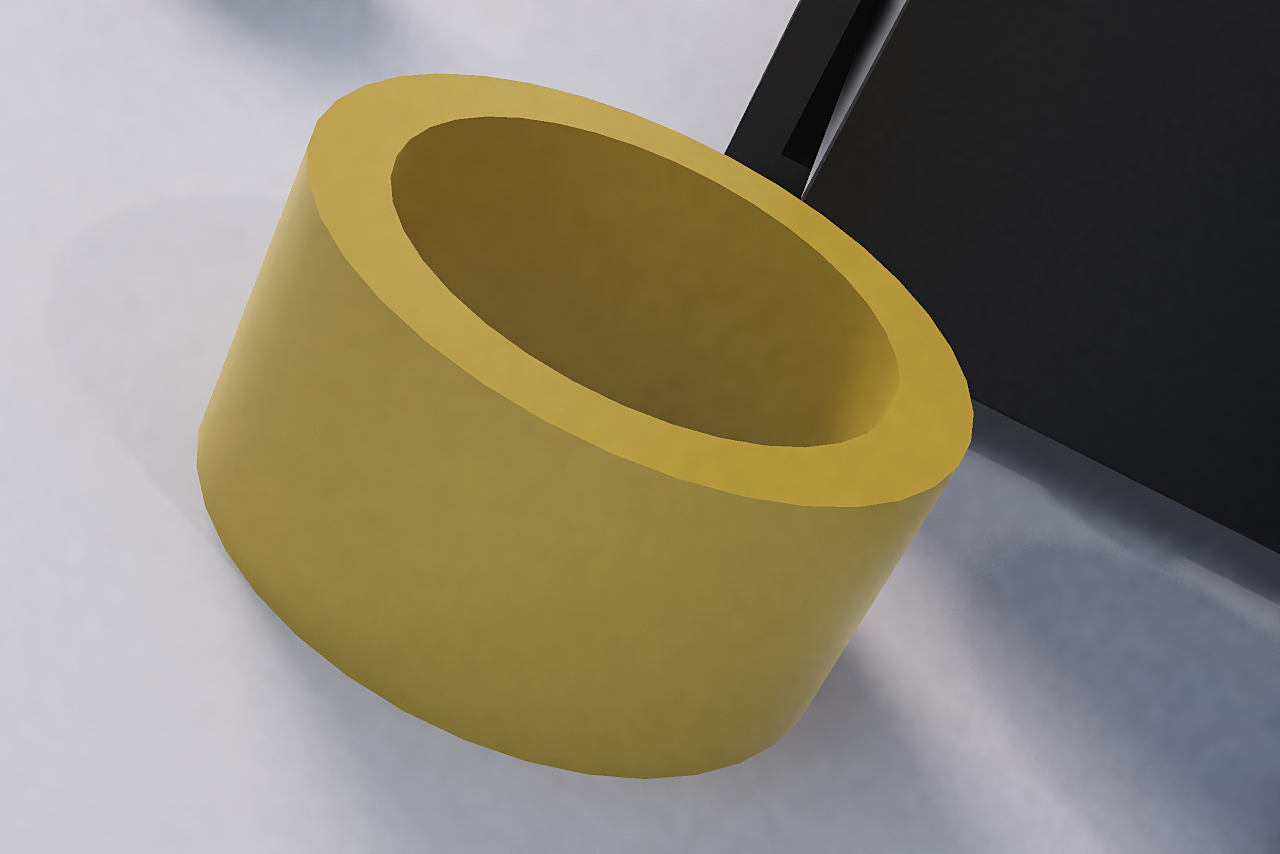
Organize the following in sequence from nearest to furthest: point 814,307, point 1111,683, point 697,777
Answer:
point 697,777
point 814,307
point 1111,683

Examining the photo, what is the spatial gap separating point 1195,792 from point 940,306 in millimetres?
97

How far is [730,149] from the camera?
17.46 inches

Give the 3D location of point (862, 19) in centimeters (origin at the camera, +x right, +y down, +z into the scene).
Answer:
(5.7, -10.5, 53.9)

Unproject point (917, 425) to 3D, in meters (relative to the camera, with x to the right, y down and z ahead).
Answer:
(0.038, 0.000, 0.283)

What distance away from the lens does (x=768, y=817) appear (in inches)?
11.08

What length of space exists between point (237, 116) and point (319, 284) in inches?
5.05

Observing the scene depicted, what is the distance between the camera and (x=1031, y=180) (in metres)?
0.36

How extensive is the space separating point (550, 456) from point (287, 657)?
48mm

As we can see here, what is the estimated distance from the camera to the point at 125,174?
346mm

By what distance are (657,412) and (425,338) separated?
0.10m

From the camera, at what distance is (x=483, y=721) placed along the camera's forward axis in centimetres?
26.6

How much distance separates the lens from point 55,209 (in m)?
0.33

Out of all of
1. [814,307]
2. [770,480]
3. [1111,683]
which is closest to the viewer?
[770,480]

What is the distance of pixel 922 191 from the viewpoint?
14.41 inches

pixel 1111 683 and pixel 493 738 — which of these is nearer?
pixel 493 738

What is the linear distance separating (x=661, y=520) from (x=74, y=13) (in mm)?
192

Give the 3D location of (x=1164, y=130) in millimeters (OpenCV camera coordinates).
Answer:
(88, -50, 352)

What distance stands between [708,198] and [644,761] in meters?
0.09

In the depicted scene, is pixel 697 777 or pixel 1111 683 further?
pixel 1111 683

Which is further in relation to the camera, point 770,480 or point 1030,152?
point 1030,152

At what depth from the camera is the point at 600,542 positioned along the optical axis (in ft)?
0.82

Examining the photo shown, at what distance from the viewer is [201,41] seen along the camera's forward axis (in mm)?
396
